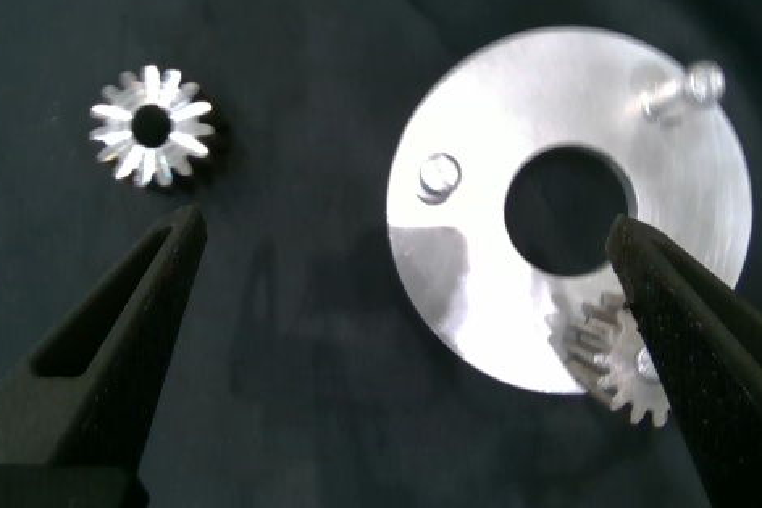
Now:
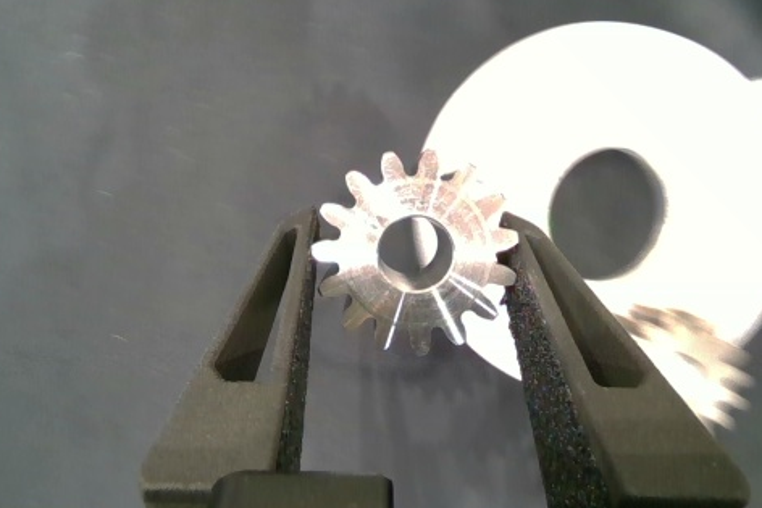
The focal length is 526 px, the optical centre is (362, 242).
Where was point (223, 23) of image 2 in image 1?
[187, 75]
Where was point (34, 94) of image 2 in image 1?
[21, 160]
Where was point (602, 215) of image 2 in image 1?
[565, 211]
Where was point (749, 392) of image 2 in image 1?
hidden
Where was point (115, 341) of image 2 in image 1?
hidden
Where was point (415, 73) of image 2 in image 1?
[369, 99]
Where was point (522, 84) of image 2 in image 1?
[470, 97]
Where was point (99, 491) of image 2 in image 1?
out of view
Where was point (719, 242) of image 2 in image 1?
[681, 224]
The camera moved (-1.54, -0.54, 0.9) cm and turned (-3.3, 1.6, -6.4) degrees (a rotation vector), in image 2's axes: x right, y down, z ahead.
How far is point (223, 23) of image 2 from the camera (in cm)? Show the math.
Match in image 1: (187, 75)
Lens distortion: small
Without the rotation = (187, 75) rotated by (3.3, -1.6, 6.4) degrees = (189, 19)
Shift in x = 189 - 223 = -34 px
Pixels from centre = 189 - 362 = -173 px
Depth = (focal length × move right - pixels from centre × move ahead) / shift = (526 × (-1.54) - (-173) × 0.9) / (-34) = (-810.04 - (-155.7)) / (-34) = -654.34 / (-34) = 19.2 cm
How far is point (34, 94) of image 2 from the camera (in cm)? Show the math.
Match in image 1: (21, 160)
Lens distortion: small
Without the rotation = (21, 160) rotated by (3.3, -1.6, 6.4) degrees = (9, 87)
Shift in x = 9 - 34 = -25 px
Pixels from centre = 9 - 362 = -353 px
Depth = (focal length × move right - pixels from centre × move ahead) / shift = (526 × (-1.54) - (-353) × 0.9) / (-25) = (-810.04 - (-317.7)) / (-25) = -492.34 / (-25) = 19.7 cm
